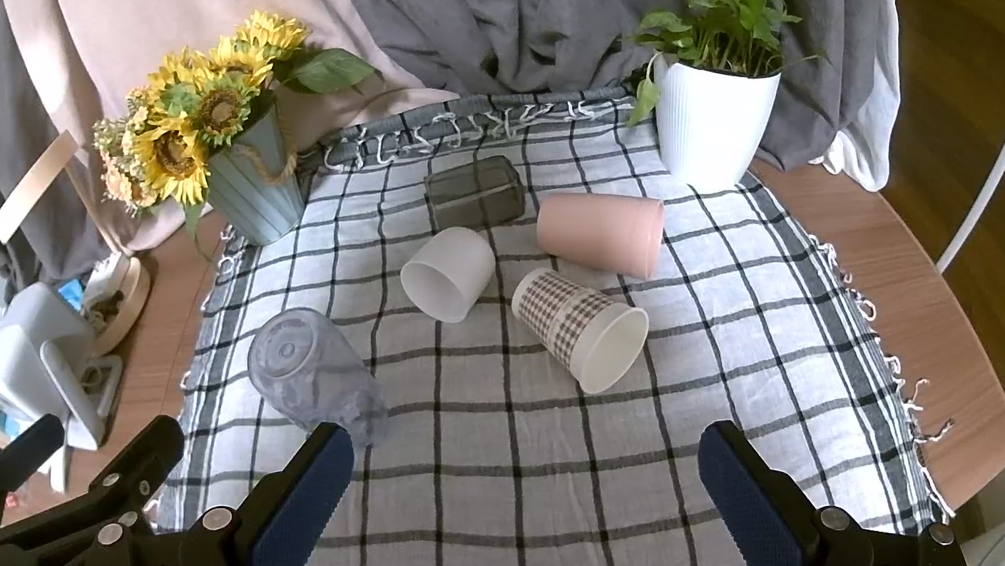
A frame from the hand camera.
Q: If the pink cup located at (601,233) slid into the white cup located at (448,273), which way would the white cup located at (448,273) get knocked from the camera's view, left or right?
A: left
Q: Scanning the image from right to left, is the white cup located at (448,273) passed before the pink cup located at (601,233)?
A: no
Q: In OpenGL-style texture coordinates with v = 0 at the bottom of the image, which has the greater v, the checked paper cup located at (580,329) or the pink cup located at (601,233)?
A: the pink cup
